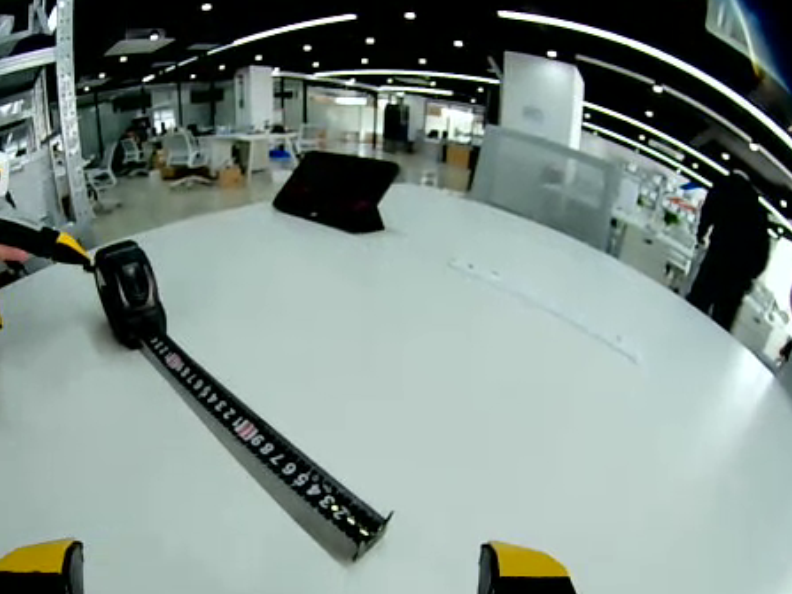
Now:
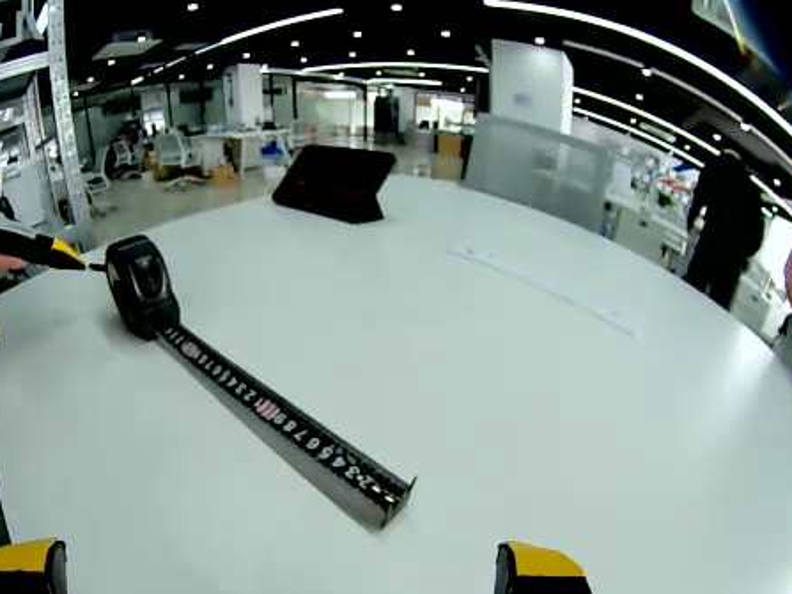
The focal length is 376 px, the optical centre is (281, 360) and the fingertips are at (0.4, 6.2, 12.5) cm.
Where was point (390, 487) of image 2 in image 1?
[365, 519]
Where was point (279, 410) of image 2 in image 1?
[256, 431]
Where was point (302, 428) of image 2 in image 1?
[279, 451]
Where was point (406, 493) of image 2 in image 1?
[381, 527]
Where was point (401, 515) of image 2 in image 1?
[374, 549]
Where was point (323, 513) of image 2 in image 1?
[297, 540]
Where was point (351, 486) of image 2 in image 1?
[325, 517]
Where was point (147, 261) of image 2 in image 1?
[134, 269]
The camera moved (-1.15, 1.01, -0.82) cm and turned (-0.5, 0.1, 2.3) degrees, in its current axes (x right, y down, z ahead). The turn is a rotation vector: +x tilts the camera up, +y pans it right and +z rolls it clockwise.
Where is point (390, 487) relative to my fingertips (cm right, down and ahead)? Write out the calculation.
Same point in image 1: (365, 519)
Lens distortion: too large to triangulate
Estimated depth ≈ 17.9 cm
Right of the camera ≈ 5.6 cm
Down from the camera ≈ 6.4 cm
From the fingertips = (right, down, depth) − fingertips = (5.6, 6.4, 17.9) − (0.4, 6.2, 12.5) = (5.2, 0.2, 5.4) cm
If I closed now, would that point be between the fingertips? no
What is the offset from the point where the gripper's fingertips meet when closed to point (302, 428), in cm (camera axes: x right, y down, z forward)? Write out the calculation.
Same point in image 1: (279, 451)
Lens distortion: small
Without the rotation = (279, 451) rotated by (0.5, -0.1, -2.3) degrees = (282, 448)
Disparity in x = 282 − 302 = -20 px
Pixels from centre = 282 − 281 = 1 px
Depth = (focal length × move right − pixels from centre × move ahead) / disparity = (376 × (-1.15) − 1 × (-0.82)) / (-20) = (-432.4 − (-0.82)) / (-20) = -431.58 / (-20) = 21.6 cm
Right of the camera = (x − centre x) × depth / focal length = (302 − 281) × 21.6 / 376 = 1.2 cm
Down from the camera = (y − centre y) × depth / focal length = (428 − 360) × 21.6 / 376 = 3.9 cm
From the fingertips = (right, down, depth) − fingertips = (1.2, 3.9, 21.6) − (0.4, 6.2, 12.5) = (0.8, -2.3, 9.1) cm
If I closed now, would that point be between the fingertips? no
